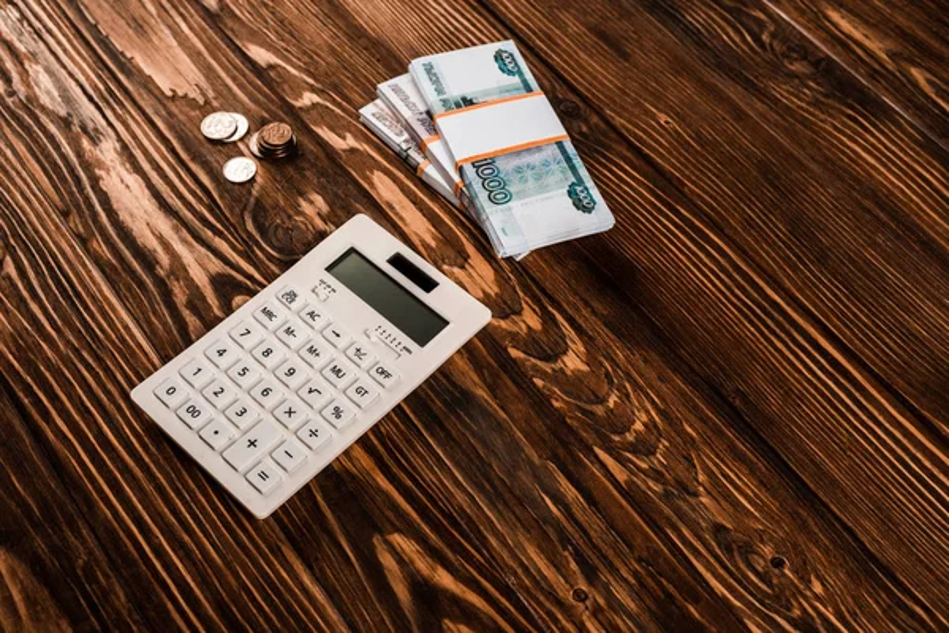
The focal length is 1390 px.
I'd like the distance from the camera to the orange paper currency band seen at 511,149. (Unit: centimeters) Round it.
=> 86cm
Need depth of the calculator button seen at 252,445 from the camera. (Unit: centimeters) Round it.
=> 74cm
Range to the white calculator seen at 309,364? (Unit: centimeters) Round it.
=> 77cm
How much distance separates the camera from the spot at 56,295? (Unit: centimeters) Round it.
=> 78cm
